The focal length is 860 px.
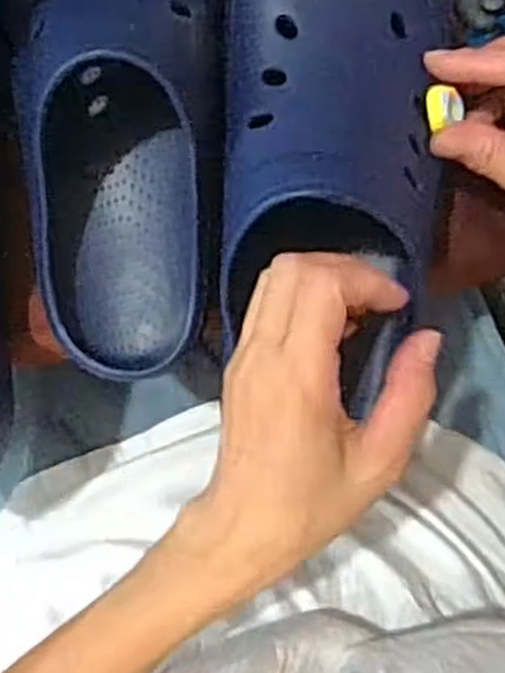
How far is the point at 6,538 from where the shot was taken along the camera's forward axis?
0.515m

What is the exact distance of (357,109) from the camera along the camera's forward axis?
1.225 feet

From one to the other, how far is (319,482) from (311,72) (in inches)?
6.94

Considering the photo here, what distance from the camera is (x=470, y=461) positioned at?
515mm

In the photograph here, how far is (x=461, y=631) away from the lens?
39.1 cm

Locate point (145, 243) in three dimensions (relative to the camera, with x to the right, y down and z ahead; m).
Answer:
(-0.054, -0.046, 0.422)

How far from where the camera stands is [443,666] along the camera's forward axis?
363 mm

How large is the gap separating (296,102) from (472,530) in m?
0.270

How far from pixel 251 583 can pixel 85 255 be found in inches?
7.09

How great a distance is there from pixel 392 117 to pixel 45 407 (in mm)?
307

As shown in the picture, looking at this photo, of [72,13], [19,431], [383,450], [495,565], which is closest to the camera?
[383,450]

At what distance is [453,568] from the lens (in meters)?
0.478

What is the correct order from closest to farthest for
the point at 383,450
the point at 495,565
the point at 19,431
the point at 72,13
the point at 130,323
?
the point at 383,450 → the point at 72,13 → the point at 130,323 → the point at 495,565 → the point at 19,431

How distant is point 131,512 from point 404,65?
0.307 m

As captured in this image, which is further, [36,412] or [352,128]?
[36,412]

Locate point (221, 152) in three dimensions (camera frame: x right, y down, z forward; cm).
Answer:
(-1.5, -8.5, 39.2)

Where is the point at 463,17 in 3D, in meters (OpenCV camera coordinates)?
(0.105, -0.161, 0.432)

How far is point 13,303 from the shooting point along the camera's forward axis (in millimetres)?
435

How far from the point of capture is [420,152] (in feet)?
1.266

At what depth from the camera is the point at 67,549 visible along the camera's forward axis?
51.8cm

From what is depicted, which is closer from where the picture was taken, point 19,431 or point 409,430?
point 409,430

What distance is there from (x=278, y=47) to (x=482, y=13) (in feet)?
0.398

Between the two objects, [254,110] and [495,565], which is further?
[495,565]
